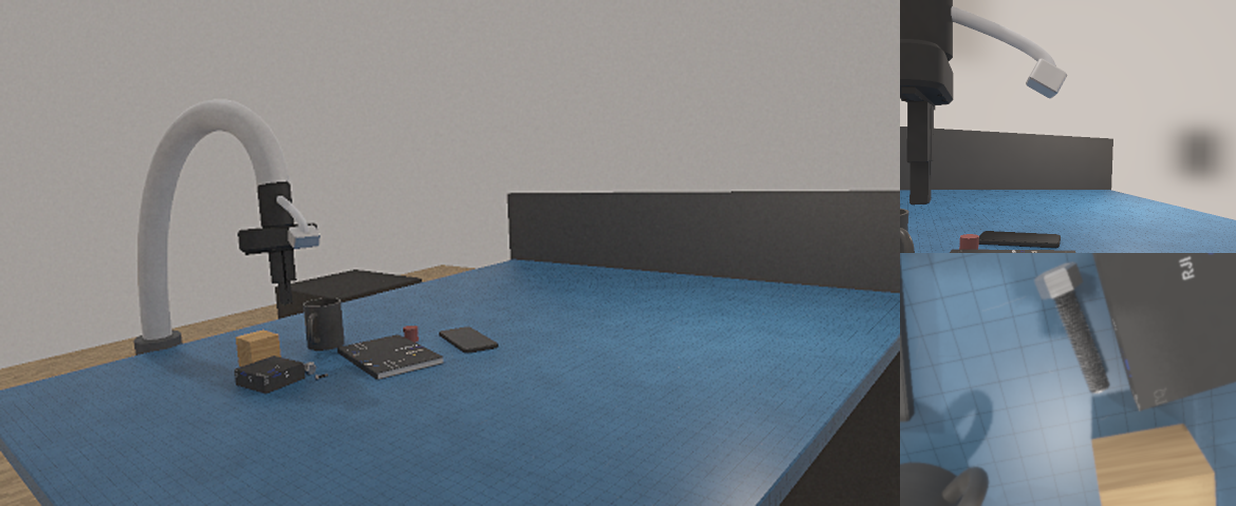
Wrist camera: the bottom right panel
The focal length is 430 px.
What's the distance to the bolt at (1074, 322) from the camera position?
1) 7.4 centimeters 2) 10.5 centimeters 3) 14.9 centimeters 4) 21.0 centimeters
4) 21.0 centimeters
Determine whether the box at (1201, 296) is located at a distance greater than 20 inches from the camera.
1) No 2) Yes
1) No
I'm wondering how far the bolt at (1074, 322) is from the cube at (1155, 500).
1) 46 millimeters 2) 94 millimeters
2) 94 millimeters
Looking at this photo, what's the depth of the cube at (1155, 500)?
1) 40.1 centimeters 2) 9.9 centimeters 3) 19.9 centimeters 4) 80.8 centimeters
3) 19.9 centimeters
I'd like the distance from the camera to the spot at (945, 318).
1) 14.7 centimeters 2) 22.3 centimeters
2) 22.3 centimeters
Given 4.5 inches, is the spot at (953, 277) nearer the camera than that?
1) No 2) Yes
1) No
